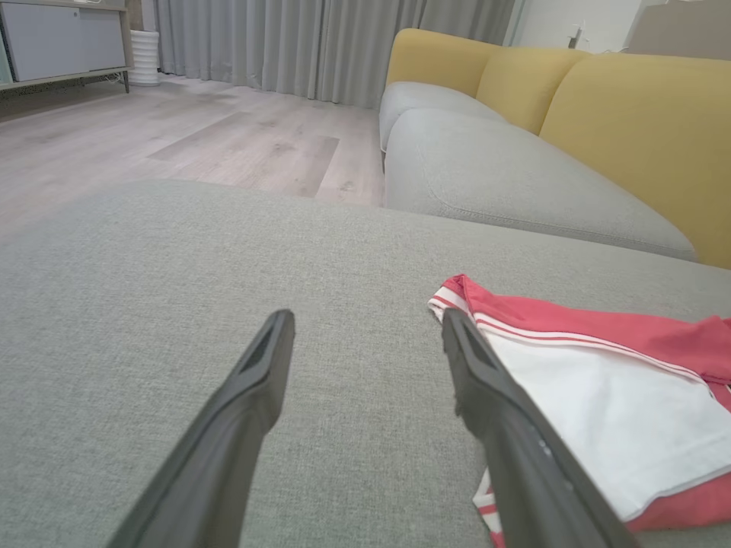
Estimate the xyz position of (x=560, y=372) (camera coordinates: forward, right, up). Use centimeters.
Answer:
(23.1, 12.4, -6.3)

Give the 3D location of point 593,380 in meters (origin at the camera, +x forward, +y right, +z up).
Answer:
(0.226, 0.142, -0.067)

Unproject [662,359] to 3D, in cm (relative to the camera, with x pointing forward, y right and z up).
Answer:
(24.8, 20.6, -5.9)

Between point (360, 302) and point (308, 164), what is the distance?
1.63 m

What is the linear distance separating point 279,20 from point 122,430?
3844 millimetres

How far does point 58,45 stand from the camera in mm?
1844

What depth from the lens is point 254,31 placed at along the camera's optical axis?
327.4 cm

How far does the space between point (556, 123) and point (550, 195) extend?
940 mm

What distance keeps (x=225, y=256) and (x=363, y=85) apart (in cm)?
357.9

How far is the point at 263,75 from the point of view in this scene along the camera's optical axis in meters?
3.45

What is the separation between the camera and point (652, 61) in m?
1.04

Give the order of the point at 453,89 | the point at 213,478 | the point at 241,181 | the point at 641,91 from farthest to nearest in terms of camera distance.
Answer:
1. the point at 453,89
2. the point at 241,181
3. the point at 641,91
4. the point at 213,478

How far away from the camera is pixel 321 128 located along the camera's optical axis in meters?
2.49

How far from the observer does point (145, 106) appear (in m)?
2.26

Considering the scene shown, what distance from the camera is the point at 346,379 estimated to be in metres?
0.22

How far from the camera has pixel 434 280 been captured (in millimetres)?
324

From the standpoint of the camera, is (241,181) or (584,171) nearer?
(584,171)

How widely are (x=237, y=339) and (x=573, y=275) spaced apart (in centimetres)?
32.4

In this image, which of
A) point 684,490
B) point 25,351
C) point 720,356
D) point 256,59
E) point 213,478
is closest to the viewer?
point 213,478

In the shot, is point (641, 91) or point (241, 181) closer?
point (641, 91)

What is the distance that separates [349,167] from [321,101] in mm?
1954

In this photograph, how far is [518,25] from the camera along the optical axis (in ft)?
9.50

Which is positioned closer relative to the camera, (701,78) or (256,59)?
(701,78)
